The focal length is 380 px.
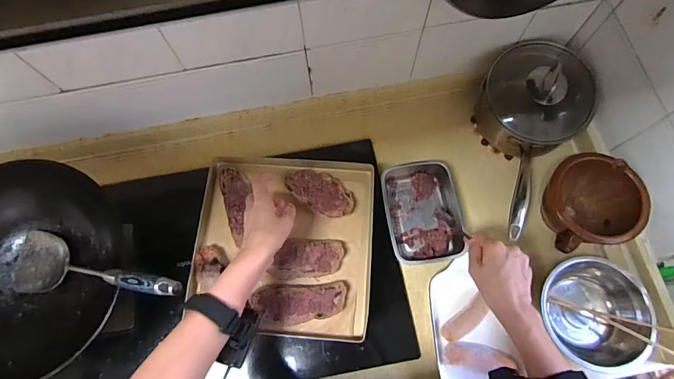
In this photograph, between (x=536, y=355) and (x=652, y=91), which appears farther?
(x=652, y=91)

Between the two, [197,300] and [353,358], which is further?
[353,358]

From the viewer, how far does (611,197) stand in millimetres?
655

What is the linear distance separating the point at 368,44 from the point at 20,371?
0.725m

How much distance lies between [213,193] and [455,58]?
513mm

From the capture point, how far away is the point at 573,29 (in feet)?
2.263

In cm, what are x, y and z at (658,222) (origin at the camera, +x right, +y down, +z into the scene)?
(51.4, 5.2, 61.0)

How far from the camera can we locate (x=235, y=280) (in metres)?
0.442

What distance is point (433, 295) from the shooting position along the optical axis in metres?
0.665

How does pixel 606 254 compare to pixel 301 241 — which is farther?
pixel 606 254

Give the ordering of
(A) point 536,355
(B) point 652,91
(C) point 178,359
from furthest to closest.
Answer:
(B) point 652,91, (A) point 536,355, (C) point 178,359

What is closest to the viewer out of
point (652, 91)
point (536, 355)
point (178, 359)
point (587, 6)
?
point (178, 359)

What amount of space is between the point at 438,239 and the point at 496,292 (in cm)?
19.5

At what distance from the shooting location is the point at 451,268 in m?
0.668

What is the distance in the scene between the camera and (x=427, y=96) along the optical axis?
764 mm

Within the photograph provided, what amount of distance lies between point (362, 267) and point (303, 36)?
374 mm

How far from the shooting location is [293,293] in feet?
1.880

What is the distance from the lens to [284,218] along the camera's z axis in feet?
1.666

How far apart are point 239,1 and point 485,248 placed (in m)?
0.434

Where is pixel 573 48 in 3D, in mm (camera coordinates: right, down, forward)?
(436, -260, 703)

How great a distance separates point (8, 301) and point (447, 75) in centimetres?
86.5

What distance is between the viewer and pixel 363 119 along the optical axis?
76.9 cm

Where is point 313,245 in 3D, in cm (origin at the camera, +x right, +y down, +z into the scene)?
(-3.6, 8.7, 59.6)
